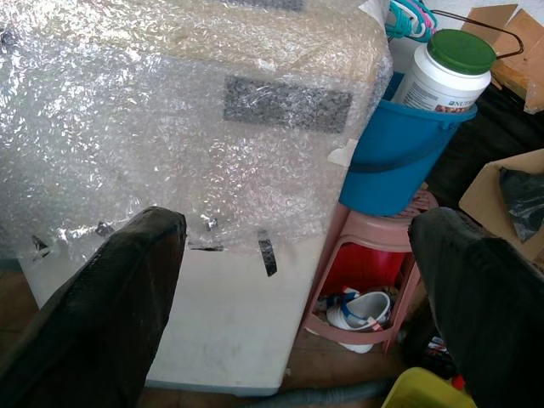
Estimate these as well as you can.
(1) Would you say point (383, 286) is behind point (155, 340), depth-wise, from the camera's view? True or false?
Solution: True
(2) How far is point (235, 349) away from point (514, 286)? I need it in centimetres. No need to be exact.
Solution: 65
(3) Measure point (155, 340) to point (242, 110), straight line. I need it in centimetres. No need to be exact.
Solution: 30
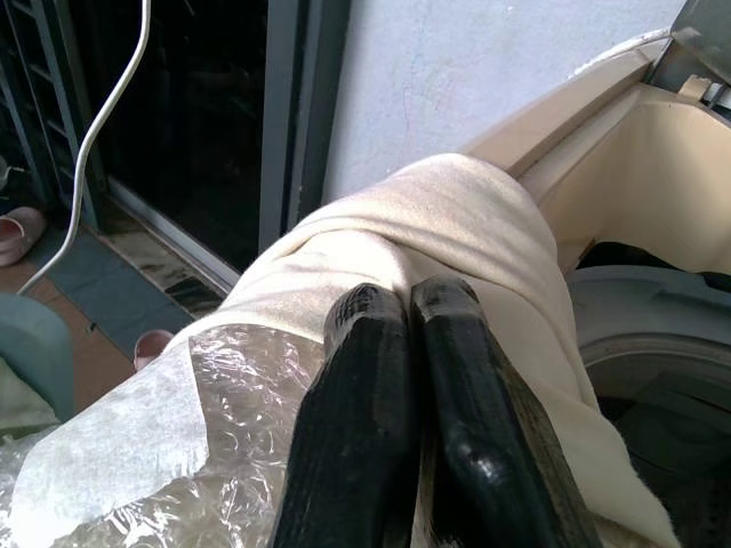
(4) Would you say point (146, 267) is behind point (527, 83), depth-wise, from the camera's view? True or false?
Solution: True
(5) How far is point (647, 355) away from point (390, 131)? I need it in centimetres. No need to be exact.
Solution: 38
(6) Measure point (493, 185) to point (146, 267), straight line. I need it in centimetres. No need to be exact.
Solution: 126
